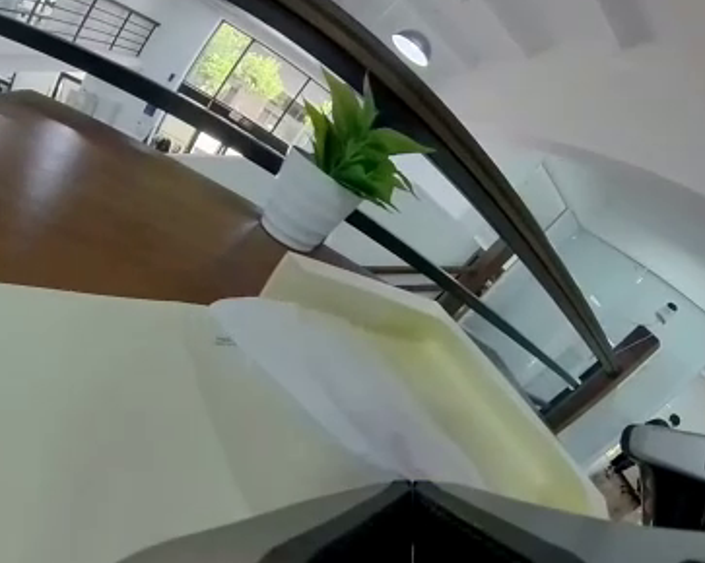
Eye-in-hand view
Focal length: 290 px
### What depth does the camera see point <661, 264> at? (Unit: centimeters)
236.9

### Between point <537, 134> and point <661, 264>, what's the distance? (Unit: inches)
85.4

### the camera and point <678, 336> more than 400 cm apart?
No.

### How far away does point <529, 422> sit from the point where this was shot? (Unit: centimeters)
23.7

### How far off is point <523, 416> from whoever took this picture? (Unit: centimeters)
24.1

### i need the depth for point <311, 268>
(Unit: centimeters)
21.1

